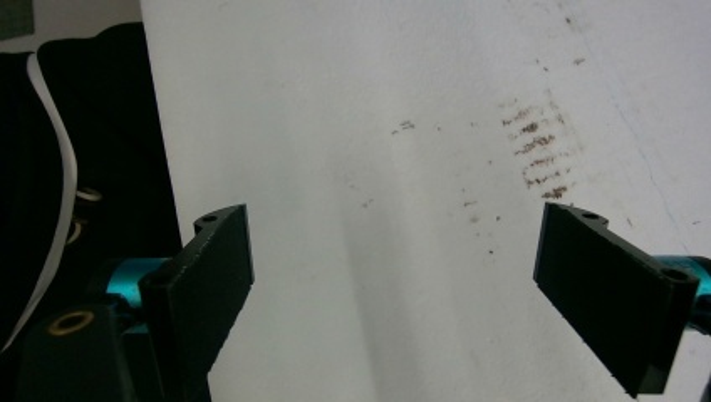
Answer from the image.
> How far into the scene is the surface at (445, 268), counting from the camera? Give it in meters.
0.224 m
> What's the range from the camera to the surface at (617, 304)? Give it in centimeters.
7.4 cm
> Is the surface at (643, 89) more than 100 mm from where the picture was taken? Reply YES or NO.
YES
